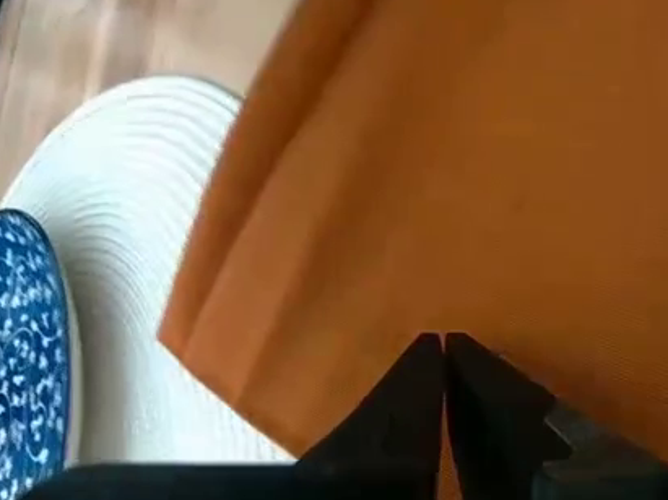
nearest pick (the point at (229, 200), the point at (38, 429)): The point at (229, 200)
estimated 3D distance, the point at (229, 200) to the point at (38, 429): 139 millimetres
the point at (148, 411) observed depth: 192 millimetres
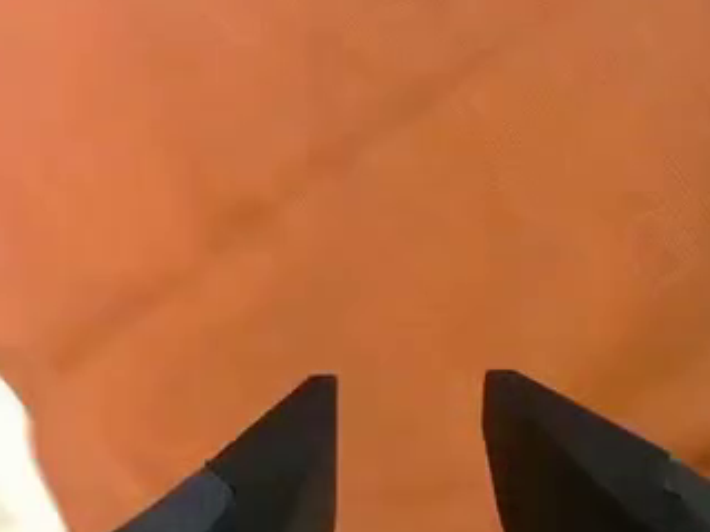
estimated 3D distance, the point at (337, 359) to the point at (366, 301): 17 millimetres
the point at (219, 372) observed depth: 194 millimetres
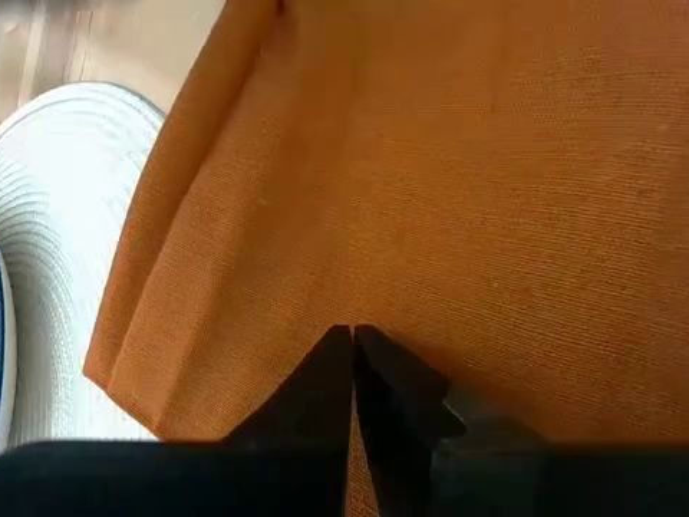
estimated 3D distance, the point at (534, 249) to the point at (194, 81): 126 millimetres
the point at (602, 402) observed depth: 89 millimetres
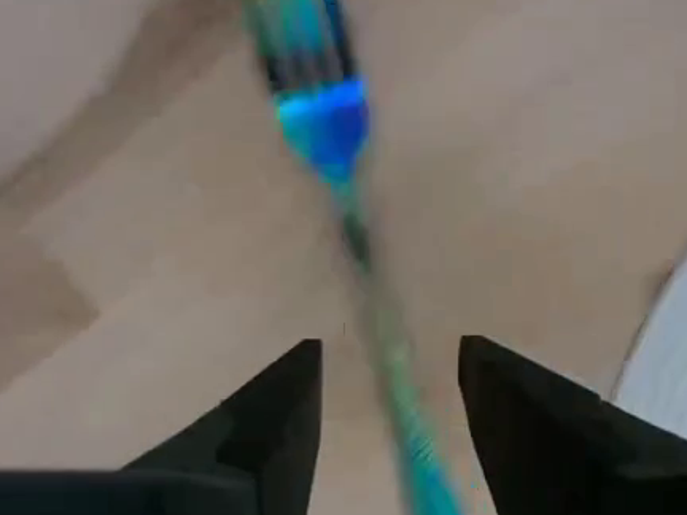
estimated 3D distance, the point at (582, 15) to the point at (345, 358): 117 millimetres
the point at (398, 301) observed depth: 154 millimetres
